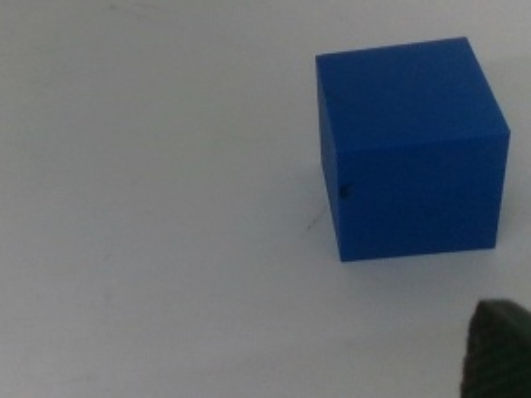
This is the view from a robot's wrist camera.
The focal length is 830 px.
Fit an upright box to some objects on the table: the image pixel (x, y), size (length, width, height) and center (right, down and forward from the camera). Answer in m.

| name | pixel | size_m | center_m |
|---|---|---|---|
| blue cube | [415, 137] | [0.052, 0.046, 0.052] | [0.044, -0.014, 0.284] |

